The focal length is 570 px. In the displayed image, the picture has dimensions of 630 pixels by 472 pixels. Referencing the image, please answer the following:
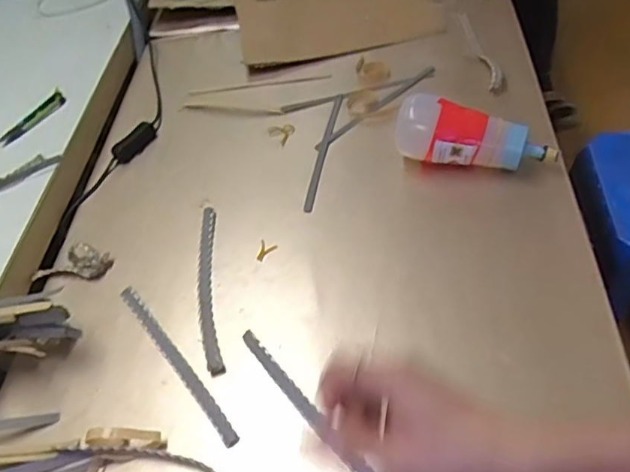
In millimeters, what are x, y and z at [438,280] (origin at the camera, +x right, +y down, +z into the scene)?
(113, 41, 520)

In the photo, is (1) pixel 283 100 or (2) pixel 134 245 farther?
(1) pixel 283 100

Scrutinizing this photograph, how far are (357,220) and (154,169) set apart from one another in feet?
0.85

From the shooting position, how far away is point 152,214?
2.040ft

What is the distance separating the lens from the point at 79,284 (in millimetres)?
570

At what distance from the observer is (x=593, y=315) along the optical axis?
0.46m

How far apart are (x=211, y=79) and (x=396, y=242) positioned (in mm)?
365

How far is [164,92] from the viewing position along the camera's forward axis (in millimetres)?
754

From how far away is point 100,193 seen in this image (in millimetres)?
643

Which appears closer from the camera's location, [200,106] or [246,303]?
[246,303]

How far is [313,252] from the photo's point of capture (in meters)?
0.55

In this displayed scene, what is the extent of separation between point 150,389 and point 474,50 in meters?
0.52

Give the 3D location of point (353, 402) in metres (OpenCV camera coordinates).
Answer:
(0.025, 0.107, 0.365)

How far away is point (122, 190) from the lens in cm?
64.6

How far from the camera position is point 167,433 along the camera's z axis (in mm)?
457

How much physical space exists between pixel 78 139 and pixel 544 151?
1.687 ft

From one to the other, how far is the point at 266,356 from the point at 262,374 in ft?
0.05

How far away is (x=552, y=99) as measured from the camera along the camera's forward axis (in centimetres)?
145.6

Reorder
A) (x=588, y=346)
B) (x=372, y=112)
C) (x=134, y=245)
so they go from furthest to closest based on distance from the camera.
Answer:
(x=372, y=112) → (x=134, y=245) → (x=588, y=346)

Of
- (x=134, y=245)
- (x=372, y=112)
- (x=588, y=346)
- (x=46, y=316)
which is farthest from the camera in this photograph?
(x=372, y=112)

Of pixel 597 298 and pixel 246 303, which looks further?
pixel 246 303

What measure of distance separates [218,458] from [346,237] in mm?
232

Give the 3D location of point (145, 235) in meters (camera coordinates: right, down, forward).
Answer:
(-0.180, -0.001, 0.603)
